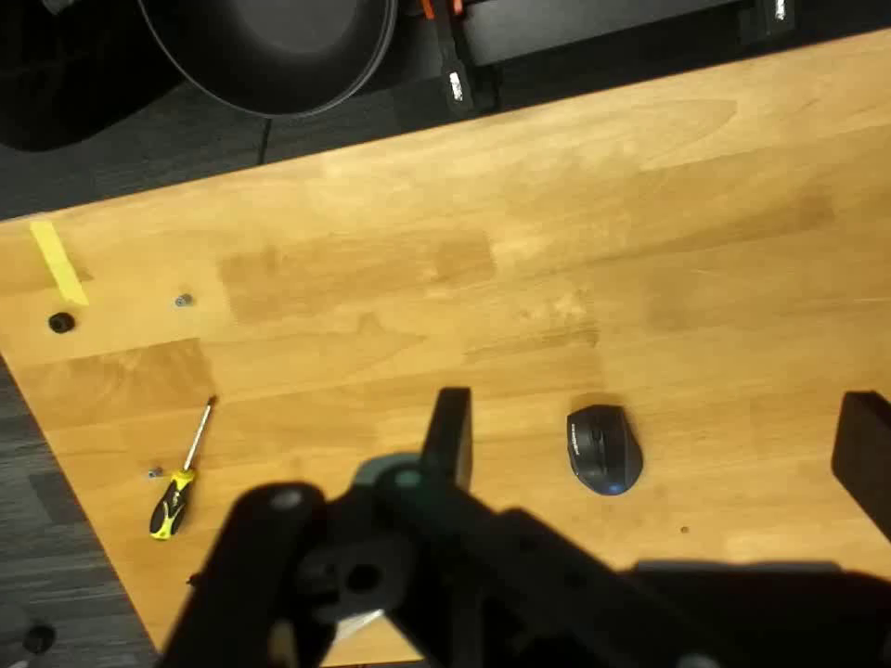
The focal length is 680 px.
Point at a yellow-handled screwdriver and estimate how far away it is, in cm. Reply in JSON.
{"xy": [175, 501], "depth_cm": 75.5}
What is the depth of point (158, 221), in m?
0.654
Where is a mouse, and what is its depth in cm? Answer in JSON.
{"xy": [604, 449], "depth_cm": 66.0}
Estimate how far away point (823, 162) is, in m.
0.565
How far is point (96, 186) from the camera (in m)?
1.459
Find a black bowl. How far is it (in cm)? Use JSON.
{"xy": [297, 57], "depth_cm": 68.5}
